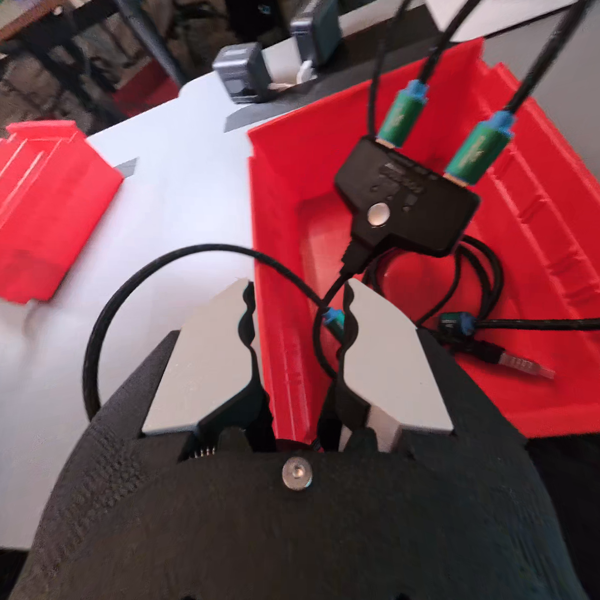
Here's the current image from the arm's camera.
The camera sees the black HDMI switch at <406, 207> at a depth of 15.7 cm.
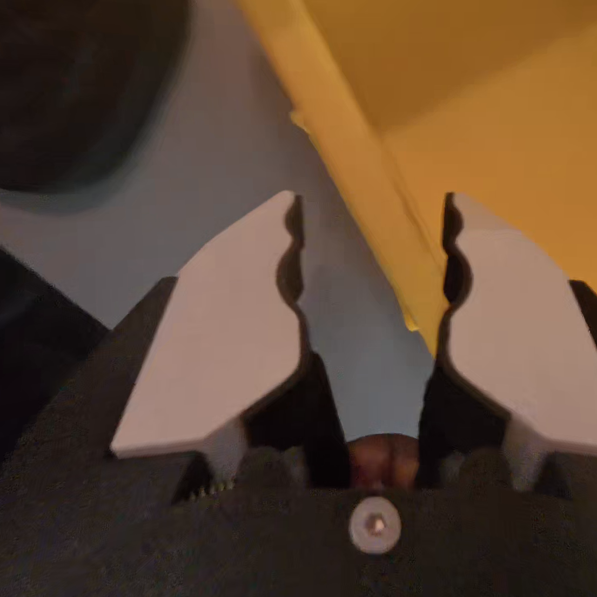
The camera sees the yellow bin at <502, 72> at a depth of 14.7 cm.
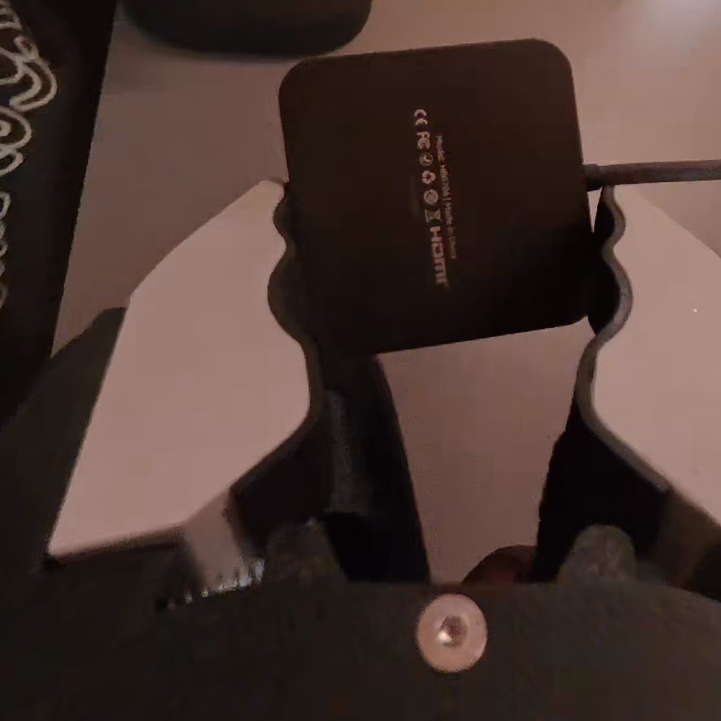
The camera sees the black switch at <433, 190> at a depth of 11.5 cm.
